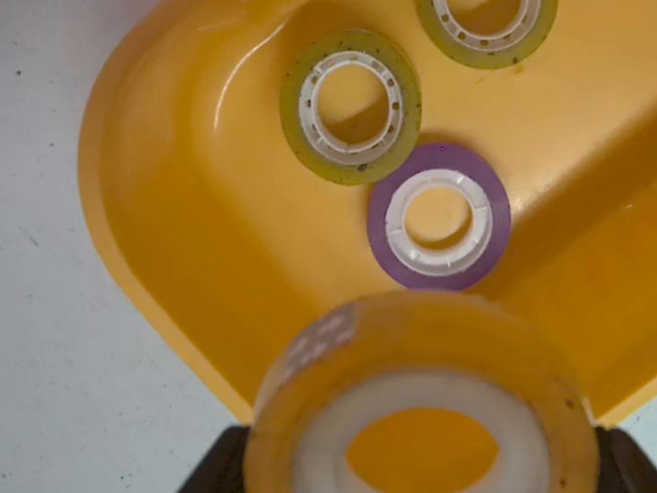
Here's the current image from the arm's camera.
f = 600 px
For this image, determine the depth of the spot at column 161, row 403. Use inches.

Approx. 10.5 in.

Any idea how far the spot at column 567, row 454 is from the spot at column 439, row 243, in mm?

Approx. 142 mm.

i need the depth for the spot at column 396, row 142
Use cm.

Approx. 20.0 cm.

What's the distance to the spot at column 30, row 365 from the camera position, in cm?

Approx. 26.4 cm.

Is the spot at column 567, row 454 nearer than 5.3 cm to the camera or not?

Nope.

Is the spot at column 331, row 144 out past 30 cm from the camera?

Nope.

